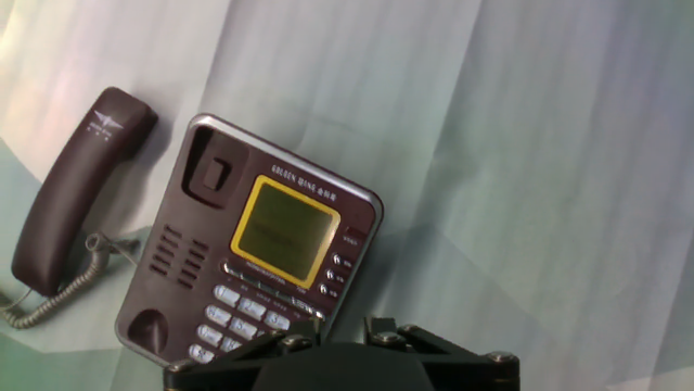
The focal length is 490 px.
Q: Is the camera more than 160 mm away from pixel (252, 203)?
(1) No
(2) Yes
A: 2
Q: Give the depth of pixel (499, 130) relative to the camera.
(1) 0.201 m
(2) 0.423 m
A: 2
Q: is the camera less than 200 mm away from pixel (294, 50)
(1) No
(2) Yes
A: 1
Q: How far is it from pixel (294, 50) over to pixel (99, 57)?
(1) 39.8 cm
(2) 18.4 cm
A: 2
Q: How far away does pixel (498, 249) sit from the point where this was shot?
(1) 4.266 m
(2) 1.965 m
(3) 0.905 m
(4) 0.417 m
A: 4
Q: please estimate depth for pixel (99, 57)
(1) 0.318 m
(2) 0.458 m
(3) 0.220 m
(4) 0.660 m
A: 2
